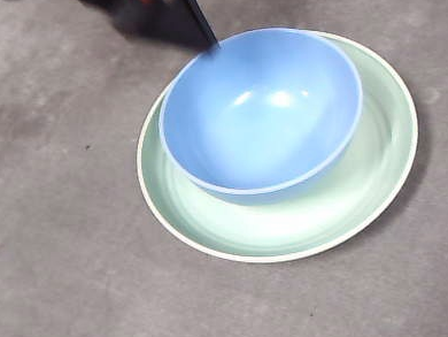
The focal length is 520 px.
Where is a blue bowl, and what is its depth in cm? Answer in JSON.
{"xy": [262, 110], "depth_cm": 41.7}
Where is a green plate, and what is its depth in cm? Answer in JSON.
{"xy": [302, 226], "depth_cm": 36.7}
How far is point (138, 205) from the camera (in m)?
0.411
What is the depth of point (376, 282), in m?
0.337
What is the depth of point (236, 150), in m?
0.408
